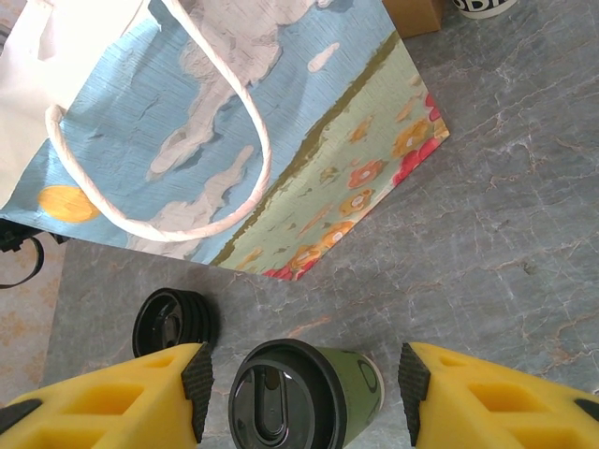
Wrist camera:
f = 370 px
Find: distance between gripper tips and the cup at x=299, y=398. Measure in inches.
Answer: Approximately 5.8in
